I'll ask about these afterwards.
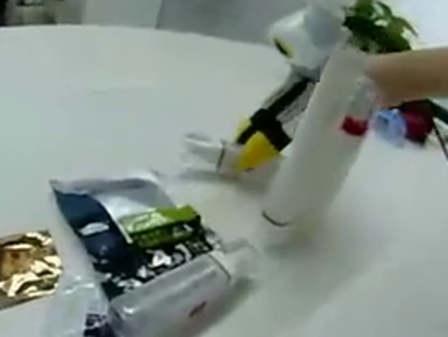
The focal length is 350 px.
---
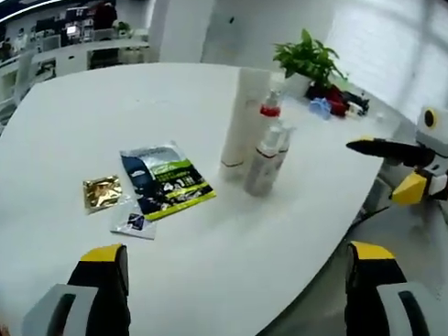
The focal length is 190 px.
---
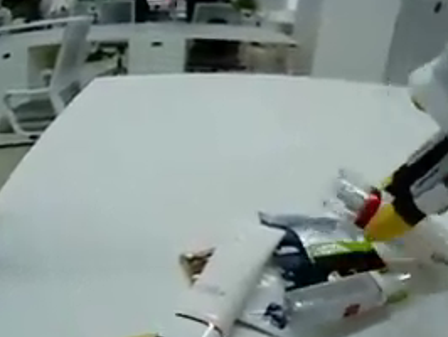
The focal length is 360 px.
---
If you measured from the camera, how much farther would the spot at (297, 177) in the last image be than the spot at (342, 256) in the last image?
17.0 centimeters.
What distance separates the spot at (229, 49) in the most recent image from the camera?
349.7 centimeters.
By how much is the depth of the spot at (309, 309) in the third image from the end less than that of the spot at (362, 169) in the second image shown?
21.4 centimeters.
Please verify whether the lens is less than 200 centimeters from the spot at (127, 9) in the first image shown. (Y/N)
N.
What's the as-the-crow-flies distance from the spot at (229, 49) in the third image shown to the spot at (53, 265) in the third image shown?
341.2 centimeters.
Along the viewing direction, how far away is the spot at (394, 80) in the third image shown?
333.7 centimeters.
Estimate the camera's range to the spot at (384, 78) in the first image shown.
32.8 centimeters.
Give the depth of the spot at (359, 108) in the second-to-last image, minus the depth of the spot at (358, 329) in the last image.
69.6 centimeters.
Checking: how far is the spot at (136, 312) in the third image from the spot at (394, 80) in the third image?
370.6 centimeters.
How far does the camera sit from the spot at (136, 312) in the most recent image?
29.3 centimeters.
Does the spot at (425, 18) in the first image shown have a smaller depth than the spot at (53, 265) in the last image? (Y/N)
N.
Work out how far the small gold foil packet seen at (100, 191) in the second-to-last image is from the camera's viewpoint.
25.3 centimeters.
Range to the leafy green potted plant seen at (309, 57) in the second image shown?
83.7 centimeters.
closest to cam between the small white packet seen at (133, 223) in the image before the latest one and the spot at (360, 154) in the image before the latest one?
The small white packet seen at (133, 223) in the image before the latest one.
